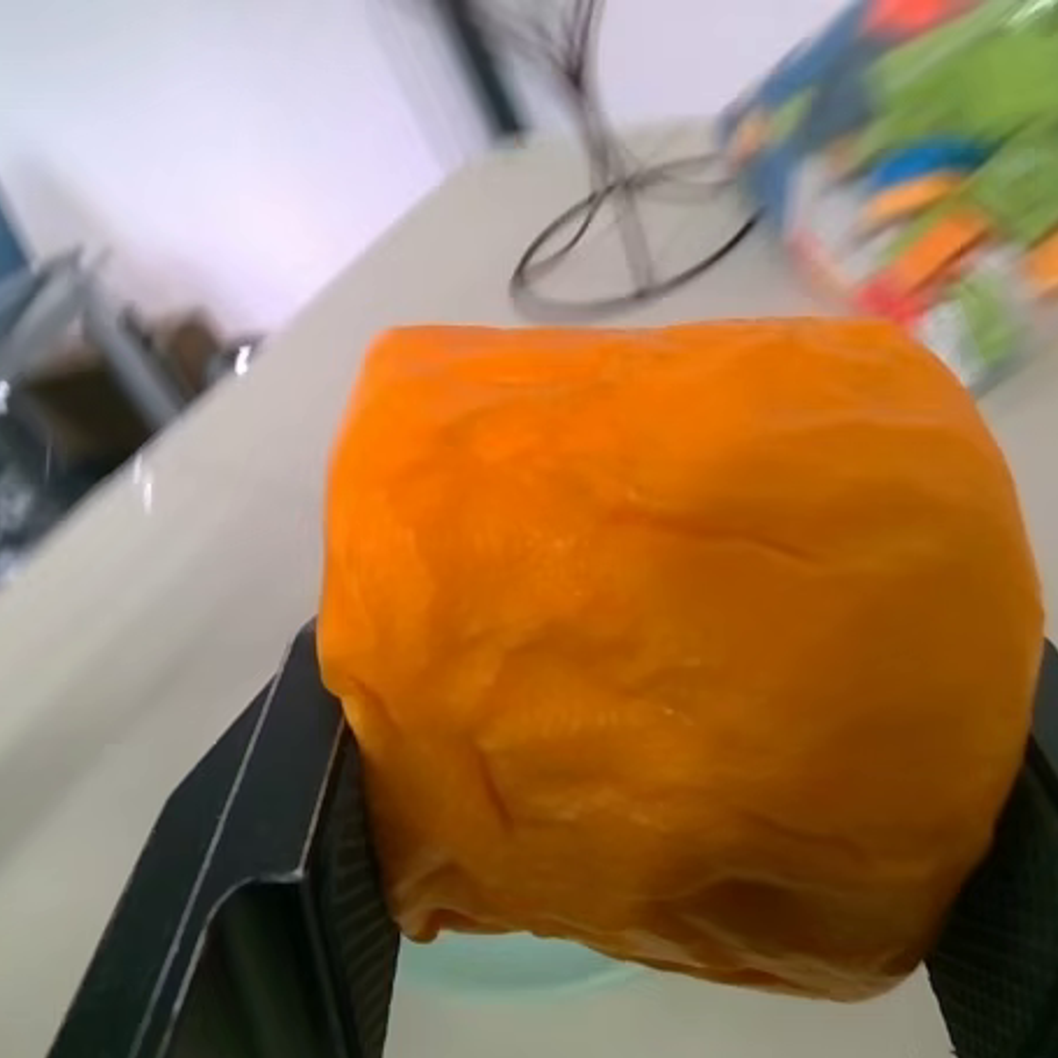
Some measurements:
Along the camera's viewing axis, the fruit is 5.8 cm out.
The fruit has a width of 4.8 cm.
